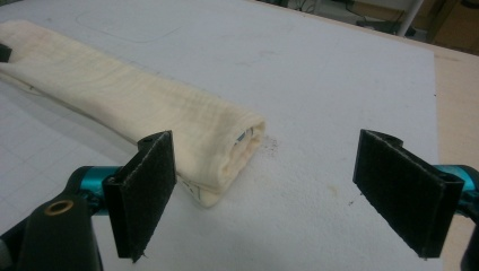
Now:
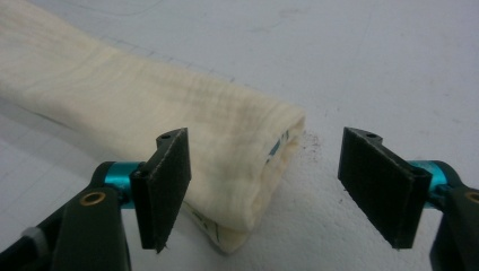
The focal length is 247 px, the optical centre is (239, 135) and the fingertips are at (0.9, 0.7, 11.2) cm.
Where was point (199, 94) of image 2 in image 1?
[194, 103]
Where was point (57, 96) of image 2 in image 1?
[90, 94]
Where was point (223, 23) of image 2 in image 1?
[215, 56]
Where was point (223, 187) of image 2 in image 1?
[205, 161]
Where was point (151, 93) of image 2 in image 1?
[159, 99]
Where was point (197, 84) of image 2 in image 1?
[193, 96]
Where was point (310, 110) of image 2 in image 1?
[273, 122]
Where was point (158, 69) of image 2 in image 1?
[165, 83]
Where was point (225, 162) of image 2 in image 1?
[208, 147]
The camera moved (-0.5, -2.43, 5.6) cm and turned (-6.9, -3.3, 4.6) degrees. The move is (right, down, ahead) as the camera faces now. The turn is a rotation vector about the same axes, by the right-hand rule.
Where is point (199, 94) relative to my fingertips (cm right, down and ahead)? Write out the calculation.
In image 1: (194, 103)
Lens distortion: small
Without the rotation = (194, 103) rotated by (6.9, 3.3, -4.6) degrees = (204, 76)
Shift in y = 76 - 94 = -18 px
Pixels from centre = 76 - 135 = -59 px
Depth = (focal length * move down - pixels from centre * move ahead) / shift = (247 * (-2.43) - (-59) * 5.6) / (-18) = (-600.21 - (-330.4)) / (-18) = -269.81 / (-18) = 15.0 cm
Right of the camera = (x - centre x) * depth / focal length = (199 - 239) * 15.0 / 247 = -2.4 cm
Down from the camera = (y - centre y) * depth / focal length = (94 - 135) * 15.0 / 247 = -2.5 cm
From the fingertips = (right, down, depth) - fingertips = (-2.4, -2.5, 15.0) - (0.9, 0.7, 11.2) = (-3.3, -3.2, 3.8) cm
Between the fingers? no
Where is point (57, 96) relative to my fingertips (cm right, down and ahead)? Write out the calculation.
In image 1: (90, 94)
Lens distortion: small
Without the rotation = (90, 94) rotated by (6.9, 3.3, -4.6) degrees = (102, 76)
Shift in x = 102 - 57 = 45 px
Pixels from centre = 102 - 239 = -137 px
Depth = (focal length * move right - pixels from centre * move ahead) / shift = (247 * (-0.5) - (-137) * 5.6) / 45 = (-123.5 - (-767.2)) / 45 = 643.7 / 45 = 14.3 cm
Right of the camera ≈ -10.7 cm
Down from the camera ≈ -2.3 cm
From the fingertips = (right, down, depth) - fingertips = (-10.7, -2.3, 14.3) - (0.9, 0.7, 11.2) = (-11.6, -3.0, 3.1) cm
Between the fingers? no
